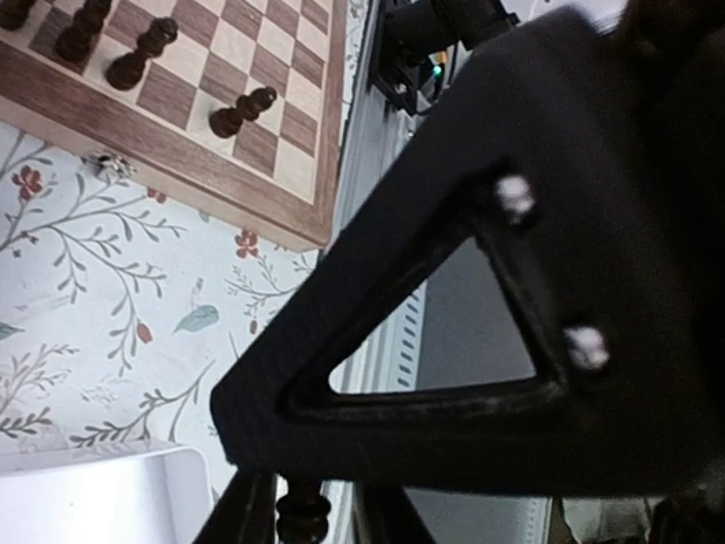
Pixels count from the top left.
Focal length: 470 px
Prompt: Distance, please: fingertips to the metal rail at (356, 175). (Unit: inches) Number only.
Response: 11.8

